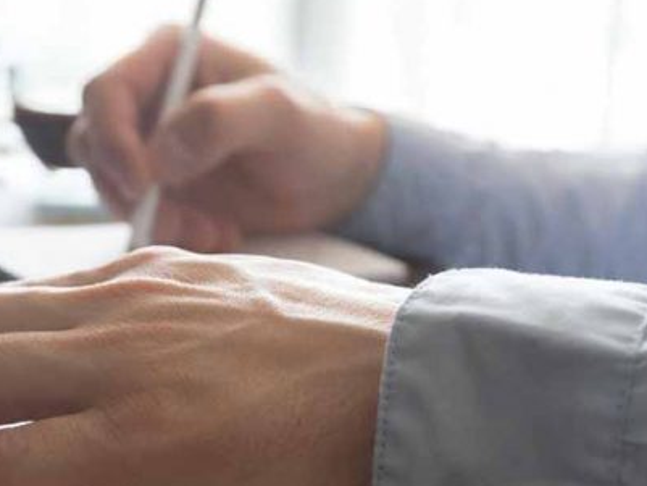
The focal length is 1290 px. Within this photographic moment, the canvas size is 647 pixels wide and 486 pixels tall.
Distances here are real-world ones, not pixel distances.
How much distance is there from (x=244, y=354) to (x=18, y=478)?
0.29 feet

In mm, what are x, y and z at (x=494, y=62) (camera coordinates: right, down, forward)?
(249, -264, 1965)

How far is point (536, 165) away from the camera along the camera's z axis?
3.15 ft

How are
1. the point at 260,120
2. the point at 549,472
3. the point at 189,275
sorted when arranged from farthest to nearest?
the point at 260,120 > the point at 189,275 > the point at 549,472

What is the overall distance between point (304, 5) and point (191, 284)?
61.4 inches

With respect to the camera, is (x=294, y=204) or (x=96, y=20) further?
(x=96, y=20)

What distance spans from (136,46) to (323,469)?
0.62 m

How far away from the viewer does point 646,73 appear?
1939 mm

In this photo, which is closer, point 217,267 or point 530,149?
point 217,267

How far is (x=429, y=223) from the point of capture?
94cm

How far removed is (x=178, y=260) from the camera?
52 cm

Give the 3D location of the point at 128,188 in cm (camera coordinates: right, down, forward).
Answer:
(-14, -4, 90)

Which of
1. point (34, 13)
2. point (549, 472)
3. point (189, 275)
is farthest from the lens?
point (34, 13)

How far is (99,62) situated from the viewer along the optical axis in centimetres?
178

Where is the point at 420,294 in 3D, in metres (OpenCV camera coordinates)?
(0.03, 0.02, 0.43)

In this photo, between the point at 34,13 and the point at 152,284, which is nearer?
the point at 152,284

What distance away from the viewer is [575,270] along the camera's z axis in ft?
3.07

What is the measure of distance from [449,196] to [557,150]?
95 mm

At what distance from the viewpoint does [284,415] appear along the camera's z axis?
0.42 m

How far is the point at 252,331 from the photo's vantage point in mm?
453

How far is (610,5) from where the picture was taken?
190cm

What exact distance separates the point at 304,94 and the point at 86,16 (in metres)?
1.14

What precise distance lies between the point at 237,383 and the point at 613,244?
0.56m
